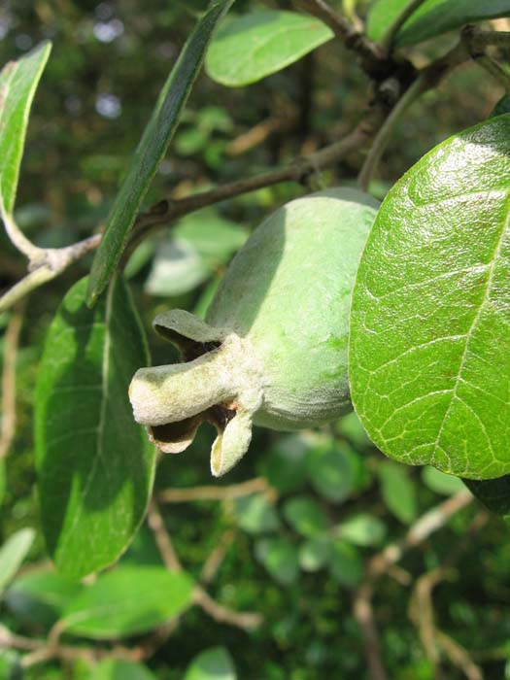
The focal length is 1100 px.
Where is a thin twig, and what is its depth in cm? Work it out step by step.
Location: (387, 133)
Edges: (359, 186), (418, 78)
Span in pixels = √((418 − 359)² + (186 − 78)²) = 123 px
True span ≈ 2.2 cm
Depth = focal length × true span ÷ span in pixels = 1100 × 2.2 ÷ 123 = 19.7 cm
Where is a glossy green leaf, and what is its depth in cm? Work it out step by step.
Location: (90, 432)
Edges: (85, 281), (87, 572)
Span in pixels = √((87 − 85)² + (572 − 281)²) = 291 px
True span ≈ 5.6 cm
Depth = focal length × true span ÷ span in pixels = 1100 × 5.6 ÷ 291 = 21.2 cm
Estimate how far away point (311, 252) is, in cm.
16.8
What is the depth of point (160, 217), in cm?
19.8
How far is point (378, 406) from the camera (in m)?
0.158
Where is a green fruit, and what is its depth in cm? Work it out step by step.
Location: (263, 334)
Edges: (178, 451), (366, 196)
Span in pixels = √((366 − 178)² + (451 − 196)²) = 317 px
True span ≈ 4.8 cm
Depth = focal length × true span ÷ span in pixels = 1100 × 4.8 ÷ 317 = 16.7 cm
